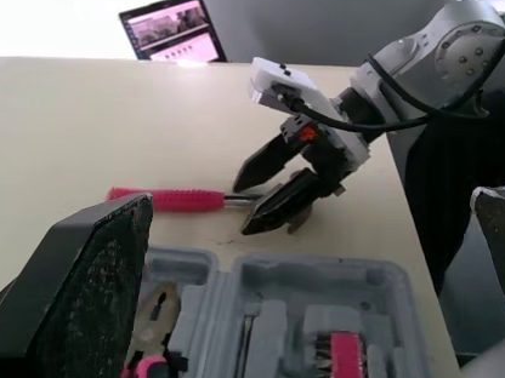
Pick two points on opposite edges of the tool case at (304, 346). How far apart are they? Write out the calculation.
True span ≈ 14.1 cm
Edge pixels: (168, 346), (424, 346)
Span in pixels = 424 - 168 = 256 px
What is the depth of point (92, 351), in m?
0.070
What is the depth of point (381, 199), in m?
0.414
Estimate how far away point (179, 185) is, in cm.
42.9
